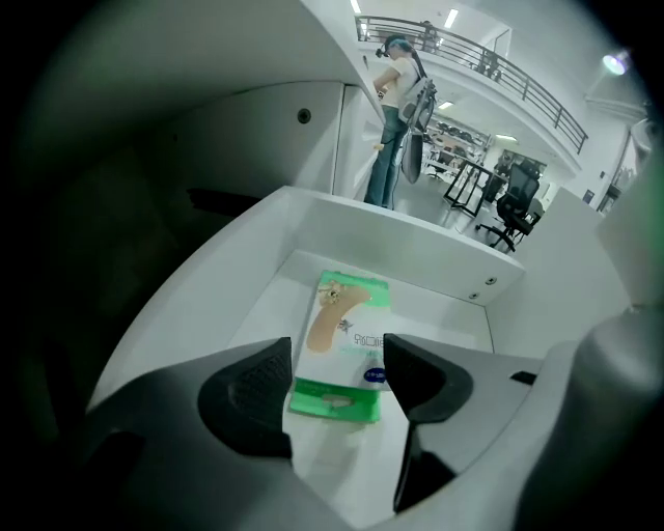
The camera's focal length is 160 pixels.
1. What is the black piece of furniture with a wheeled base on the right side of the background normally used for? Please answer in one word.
Sitting
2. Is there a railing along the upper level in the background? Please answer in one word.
Yes
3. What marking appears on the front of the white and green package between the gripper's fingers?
The package bears a picture of a tan, curved strip with rounded ends.
4. What depth does the camera see the spot at pixel x=360, y=381 at? Use a full sentence.
The spot at pixel x=360, y=381 has a depth from the camera of 9.6 cm.
5. How far back from the lens is the spot at pixel x=358, y=360? Use a full sentence.
The distance between the lens and the spot at pixel x=358, y=360 is 10.5 cm.
